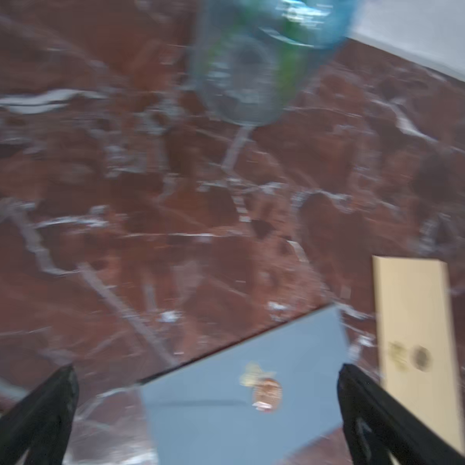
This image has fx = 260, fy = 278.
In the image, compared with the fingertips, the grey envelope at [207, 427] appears lower.
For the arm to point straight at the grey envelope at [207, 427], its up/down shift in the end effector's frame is 17.0 centimeters down.
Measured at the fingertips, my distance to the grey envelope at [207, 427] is 18.6 centimeters.
